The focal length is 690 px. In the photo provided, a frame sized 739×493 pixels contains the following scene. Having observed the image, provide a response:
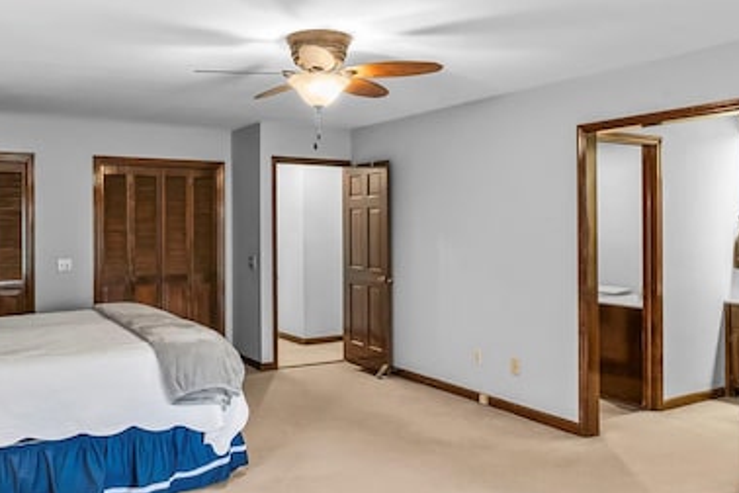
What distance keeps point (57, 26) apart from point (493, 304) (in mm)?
3539

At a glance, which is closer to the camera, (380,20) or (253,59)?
(380,20)

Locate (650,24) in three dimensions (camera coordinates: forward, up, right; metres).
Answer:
(3.36, 1.06, 1.33)

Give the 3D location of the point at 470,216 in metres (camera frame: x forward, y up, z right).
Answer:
(5.49, 0.24, 0.78)

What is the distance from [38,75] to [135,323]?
167 centimetres

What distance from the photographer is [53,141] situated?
5.85 metres

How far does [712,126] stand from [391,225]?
2.71 meters

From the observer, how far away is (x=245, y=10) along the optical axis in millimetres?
2970

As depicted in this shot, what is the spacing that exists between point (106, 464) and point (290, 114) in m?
3.34

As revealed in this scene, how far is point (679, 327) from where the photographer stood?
541 centimetres

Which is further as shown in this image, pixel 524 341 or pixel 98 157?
pixel 98 157

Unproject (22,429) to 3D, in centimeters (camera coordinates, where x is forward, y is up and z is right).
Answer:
(316, -85, -162)

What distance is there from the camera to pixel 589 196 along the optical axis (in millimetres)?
4604

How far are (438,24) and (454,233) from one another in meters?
2.61

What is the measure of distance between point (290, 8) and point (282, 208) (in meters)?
5.08

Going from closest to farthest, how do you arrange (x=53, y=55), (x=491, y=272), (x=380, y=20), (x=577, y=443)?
1. (x=380, y=20)
2. (x=53, y=55)
3. (x=577, y=443)
4. (x=491, y=272)

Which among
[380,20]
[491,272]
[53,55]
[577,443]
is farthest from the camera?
[491,272]

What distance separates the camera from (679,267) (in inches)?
213

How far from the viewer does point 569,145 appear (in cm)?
467

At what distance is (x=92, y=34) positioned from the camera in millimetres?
3307

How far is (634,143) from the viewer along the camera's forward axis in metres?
5.12

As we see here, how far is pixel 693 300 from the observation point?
5485 millimetres

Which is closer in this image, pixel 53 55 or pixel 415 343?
pixel 53 55
